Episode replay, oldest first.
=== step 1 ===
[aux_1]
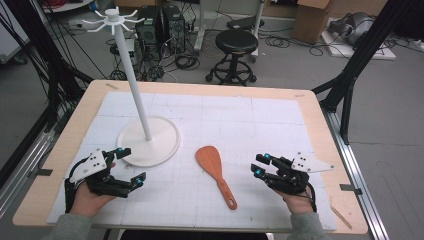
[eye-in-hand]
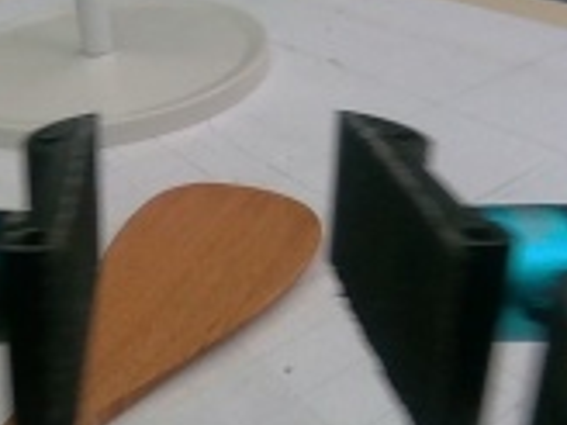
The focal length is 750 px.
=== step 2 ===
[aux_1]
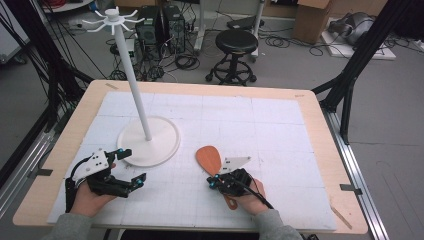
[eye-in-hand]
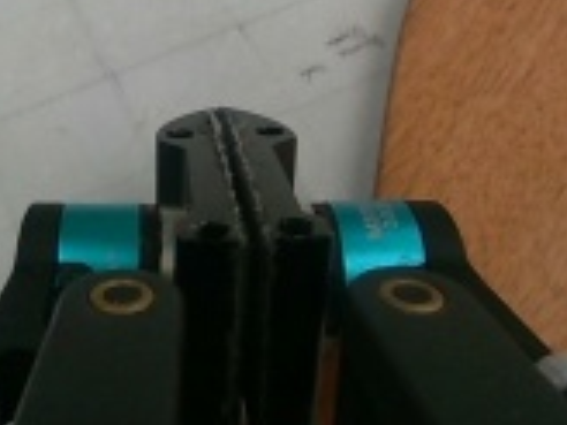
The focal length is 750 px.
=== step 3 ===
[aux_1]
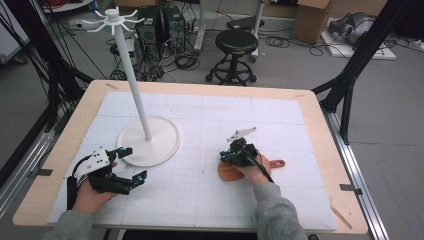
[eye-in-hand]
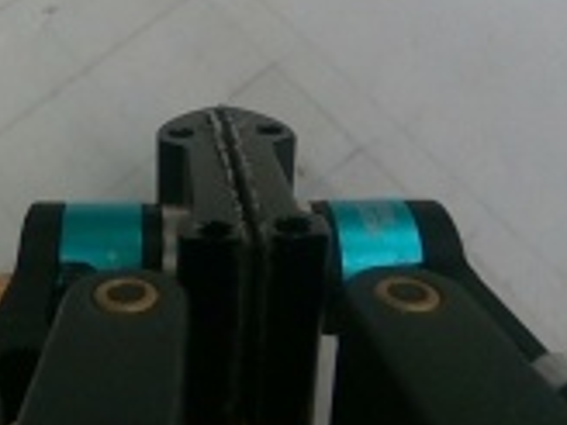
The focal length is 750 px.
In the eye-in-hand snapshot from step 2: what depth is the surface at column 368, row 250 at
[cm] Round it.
Roughly 8 centimeters from the viewpoint.
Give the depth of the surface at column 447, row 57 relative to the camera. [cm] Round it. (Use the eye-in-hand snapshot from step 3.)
Estimated at 12 centimeters.
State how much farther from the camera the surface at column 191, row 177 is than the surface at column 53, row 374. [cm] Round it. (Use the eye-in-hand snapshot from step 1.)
25 centimeters behind.
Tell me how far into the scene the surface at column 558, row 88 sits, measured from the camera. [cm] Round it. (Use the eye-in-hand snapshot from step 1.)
I'd estimate 40 centimeters.
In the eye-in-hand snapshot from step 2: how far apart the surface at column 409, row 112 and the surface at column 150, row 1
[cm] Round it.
They're about 5 centimeters apart.
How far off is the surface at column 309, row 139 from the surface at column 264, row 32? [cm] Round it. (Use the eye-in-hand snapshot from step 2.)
About 2 centimeters.
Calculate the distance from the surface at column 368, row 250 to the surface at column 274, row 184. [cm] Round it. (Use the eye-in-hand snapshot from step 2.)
Around 1 centimeter, point to point.
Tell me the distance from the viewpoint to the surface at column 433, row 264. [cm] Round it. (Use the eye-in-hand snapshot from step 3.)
Roughly 8 centimeters.
